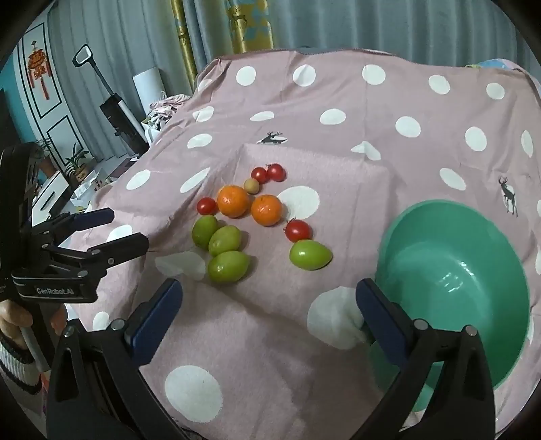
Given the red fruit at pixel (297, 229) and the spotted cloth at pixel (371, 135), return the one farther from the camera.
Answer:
I think the spotted cloth.
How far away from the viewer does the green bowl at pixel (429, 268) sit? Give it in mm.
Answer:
Around 192 mm.
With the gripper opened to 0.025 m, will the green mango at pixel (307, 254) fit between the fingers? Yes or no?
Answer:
no
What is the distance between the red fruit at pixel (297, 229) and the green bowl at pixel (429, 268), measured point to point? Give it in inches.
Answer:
I get 6.8 in.
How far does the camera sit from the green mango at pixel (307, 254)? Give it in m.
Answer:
About 0.215 m.
